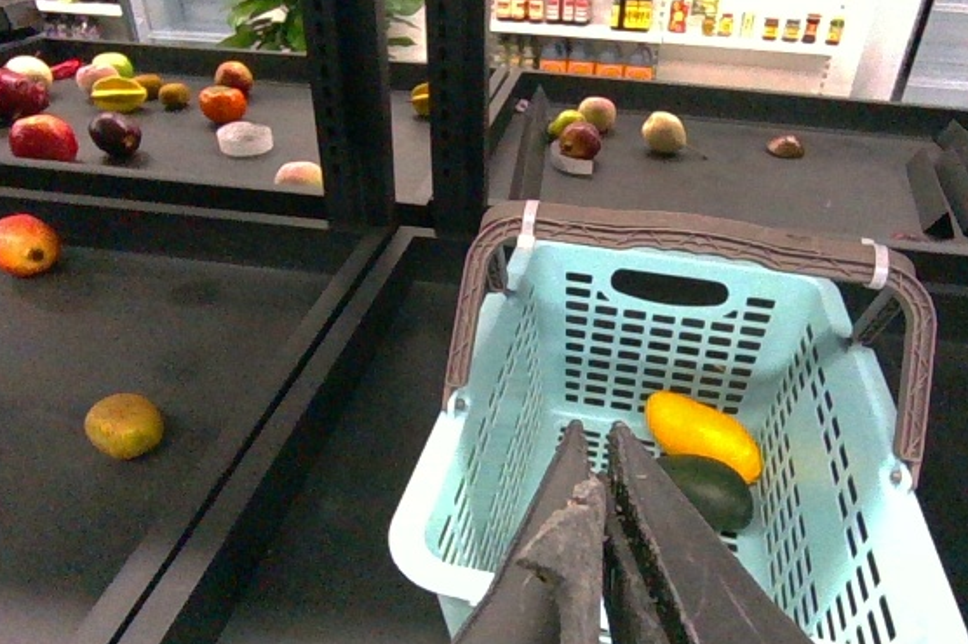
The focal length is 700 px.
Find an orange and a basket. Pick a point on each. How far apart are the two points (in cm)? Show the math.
Orange: at (221, 105), depth ≈ 141.0 cm
Basket: at (620, 305), depth ≈ 65.2 cm
Offset in the image plane ≈ 82.6 cm
Depth offset = 141.0 - 65.2 = 75.8 cm
Total distance = √(offset in the image plane² + depth offset²) = √(82.6² + 75.8²) = 112.1 cm
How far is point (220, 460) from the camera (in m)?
0.58
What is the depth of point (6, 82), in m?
1.38
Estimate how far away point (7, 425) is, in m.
0.69
